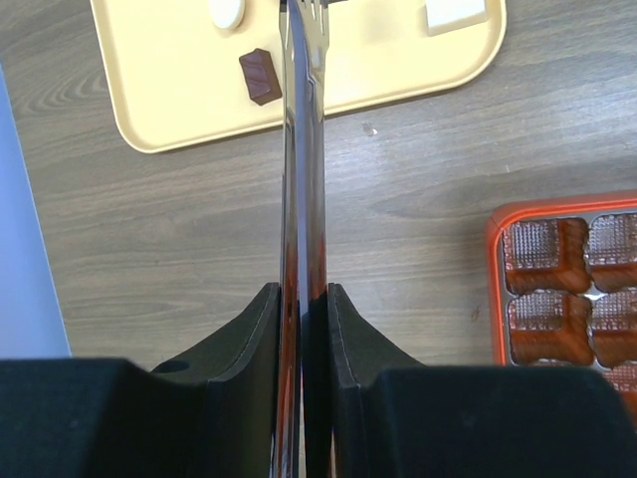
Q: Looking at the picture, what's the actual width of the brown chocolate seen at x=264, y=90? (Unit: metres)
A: About 0.023 meters
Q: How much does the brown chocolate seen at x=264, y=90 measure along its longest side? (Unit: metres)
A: About 0.035 meters
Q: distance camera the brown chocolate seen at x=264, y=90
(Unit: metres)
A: About 0.280 meters
